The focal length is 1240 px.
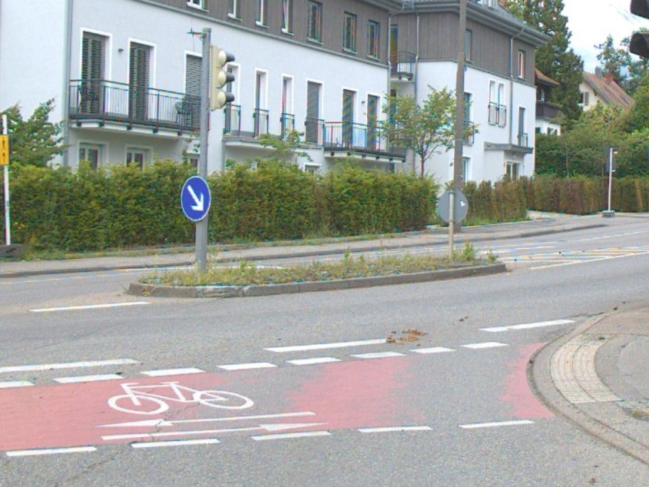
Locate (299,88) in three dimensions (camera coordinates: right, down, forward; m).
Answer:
(-0.96, -5.59, 47.13)

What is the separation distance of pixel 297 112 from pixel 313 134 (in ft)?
5.02

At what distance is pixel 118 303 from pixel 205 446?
9.17 metres

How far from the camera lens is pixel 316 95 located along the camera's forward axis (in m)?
48.7

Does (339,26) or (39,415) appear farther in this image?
(339,26)

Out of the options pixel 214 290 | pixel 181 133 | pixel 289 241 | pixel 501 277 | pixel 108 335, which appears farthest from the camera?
pixel 181 133

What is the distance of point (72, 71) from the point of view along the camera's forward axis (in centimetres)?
3619

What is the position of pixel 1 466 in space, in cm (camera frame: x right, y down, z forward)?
(-173, 114, 703)

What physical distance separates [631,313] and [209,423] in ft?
24.4

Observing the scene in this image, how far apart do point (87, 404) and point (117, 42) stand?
30061mm

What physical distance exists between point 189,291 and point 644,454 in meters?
10.4

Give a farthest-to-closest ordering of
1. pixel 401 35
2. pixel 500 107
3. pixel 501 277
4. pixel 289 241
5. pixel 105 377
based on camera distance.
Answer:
pixel 500 107 → pixel 401 35 → pixel 289 241 → pixel 501 277 → pixel 105 377

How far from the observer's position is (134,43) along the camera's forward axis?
38.6m

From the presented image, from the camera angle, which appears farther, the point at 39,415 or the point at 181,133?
the point at 181,133

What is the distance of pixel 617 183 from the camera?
62223 millimetres

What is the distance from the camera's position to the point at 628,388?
9662 mm

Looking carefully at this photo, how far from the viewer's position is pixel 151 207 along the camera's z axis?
1215 inches

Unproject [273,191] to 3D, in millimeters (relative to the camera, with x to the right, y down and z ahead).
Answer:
(-1343, -1342, 33909)

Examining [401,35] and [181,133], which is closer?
[181,133]

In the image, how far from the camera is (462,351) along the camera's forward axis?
39.2ft

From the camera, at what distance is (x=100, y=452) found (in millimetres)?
7304

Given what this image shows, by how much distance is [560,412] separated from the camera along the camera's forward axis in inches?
344

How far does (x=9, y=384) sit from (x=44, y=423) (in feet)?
5.33
